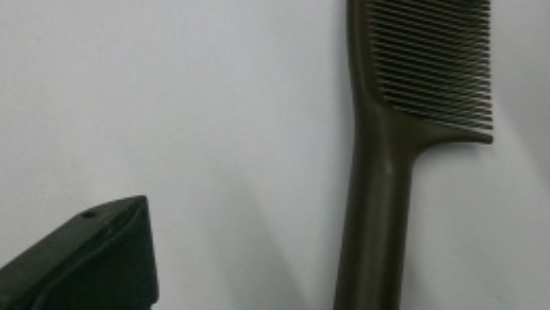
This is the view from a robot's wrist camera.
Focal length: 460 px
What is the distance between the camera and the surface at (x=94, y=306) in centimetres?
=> 7 centimeters
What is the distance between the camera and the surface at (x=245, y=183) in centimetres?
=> 15 centimeters
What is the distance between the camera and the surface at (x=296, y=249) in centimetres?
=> 14 centimeters
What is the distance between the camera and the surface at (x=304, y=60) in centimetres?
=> 16 centimeters
